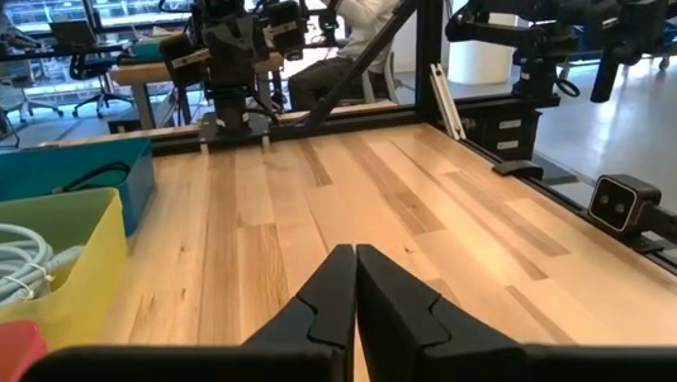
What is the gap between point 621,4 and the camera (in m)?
0.68

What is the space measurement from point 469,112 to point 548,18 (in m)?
0.22

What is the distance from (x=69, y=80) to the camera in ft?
13.40

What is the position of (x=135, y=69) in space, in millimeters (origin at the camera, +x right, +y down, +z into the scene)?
(-924, -552, 1816)

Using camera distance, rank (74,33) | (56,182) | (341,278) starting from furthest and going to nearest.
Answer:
(74,33) → (56,182) → (341,278)

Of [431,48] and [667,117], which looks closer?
[431,48]

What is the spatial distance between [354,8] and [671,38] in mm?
1703

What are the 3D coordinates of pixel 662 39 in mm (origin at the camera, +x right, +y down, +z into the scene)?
(521, -243, 685)

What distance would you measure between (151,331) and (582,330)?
0.33m

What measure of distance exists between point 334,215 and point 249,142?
0.31 m

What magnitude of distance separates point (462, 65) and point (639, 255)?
440.4 cm

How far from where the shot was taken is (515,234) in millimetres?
429

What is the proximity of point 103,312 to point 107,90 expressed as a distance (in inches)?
182.72

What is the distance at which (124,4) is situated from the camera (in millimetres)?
4184

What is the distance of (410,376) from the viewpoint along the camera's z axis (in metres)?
0.06

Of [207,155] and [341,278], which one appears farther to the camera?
[207,155]

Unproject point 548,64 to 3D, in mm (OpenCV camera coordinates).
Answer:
(402, -244, 807)

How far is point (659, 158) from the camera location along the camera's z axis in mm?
2688

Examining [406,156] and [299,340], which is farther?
[406,156]

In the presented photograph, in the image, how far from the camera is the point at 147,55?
6.594 ft

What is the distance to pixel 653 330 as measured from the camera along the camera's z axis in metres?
0.30

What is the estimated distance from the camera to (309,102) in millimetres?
2518

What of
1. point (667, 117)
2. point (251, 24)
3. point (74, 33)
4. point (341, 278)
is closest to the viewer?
point (341, 278)
